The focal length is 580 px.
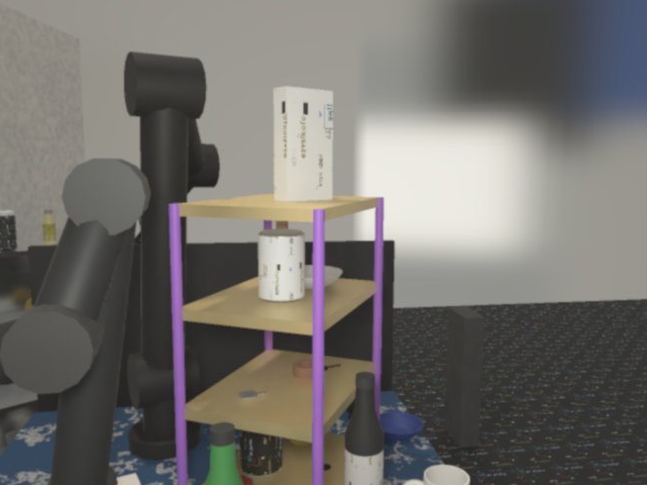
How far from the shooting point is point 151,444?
1.080m

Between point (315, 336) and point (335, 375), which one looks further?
point (335, 375)

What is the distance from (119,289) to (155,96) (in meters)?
0.363

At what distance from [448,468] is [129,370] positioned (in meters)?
0.627

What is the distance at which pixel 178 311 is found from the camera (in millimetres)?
872

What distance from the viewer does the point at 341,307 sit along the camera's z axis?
0.888 metres

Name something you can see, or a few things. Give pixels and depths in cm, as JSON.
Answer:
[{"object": "can", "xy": [280, 265], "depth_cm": 90.1}, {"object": "box", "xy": [302, 144], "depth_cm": 91.9}, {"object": "bottle", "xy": [364, 439], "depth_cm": 86.7}]

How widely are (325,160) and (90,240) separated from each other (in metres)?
0.406

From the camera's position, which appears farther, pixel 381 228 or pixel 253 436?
pixel 381 228

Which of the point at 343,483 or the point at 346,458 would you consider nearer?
the point at 346,458

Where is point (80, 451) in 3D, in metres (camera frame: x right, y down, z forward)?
(-0.306, 0.264, 0.738)

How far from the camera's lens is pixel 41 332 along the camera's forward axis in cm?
62.7

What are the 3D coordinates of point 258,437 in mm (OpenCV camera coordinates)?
(-110, 330, 980)

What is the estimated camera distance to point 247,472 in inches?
39.21

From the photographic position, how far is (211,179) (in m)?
1.352

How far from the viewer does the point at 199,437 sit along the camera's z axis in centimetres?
114.6

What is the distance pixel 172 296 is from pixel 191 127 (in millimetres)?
384

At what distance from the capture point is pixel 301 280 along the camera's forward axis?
36.41 inches
